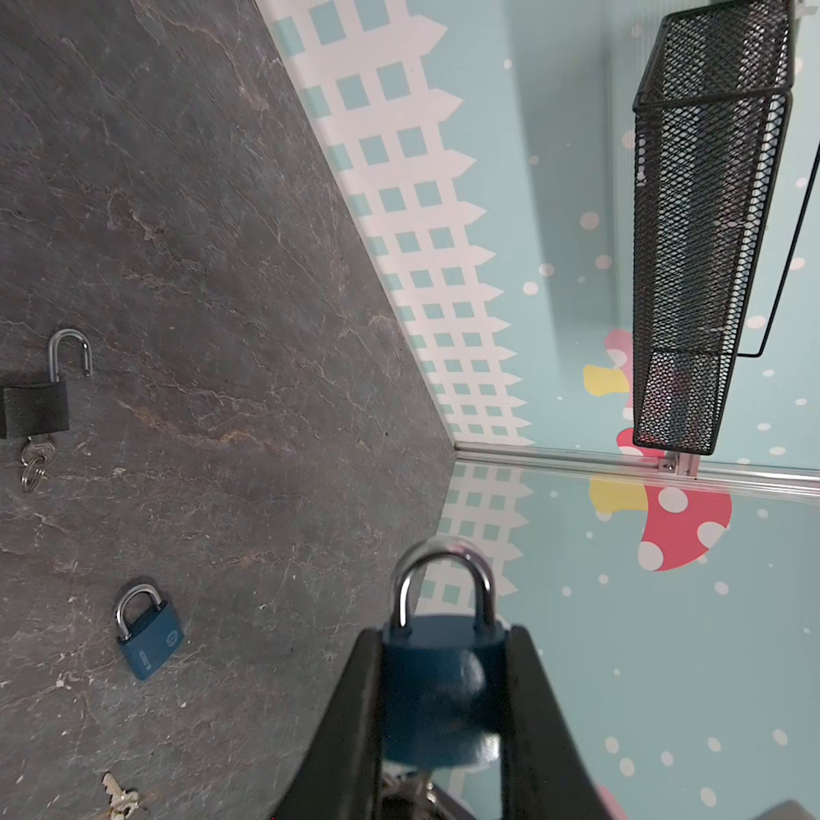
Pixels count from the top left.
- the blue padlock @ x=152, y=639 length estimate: 6.0 cm.
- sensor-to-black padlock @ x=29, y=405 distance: 26.2 cm.
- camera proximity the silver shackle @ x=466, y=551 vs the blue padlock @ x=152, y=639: The silver shackle.
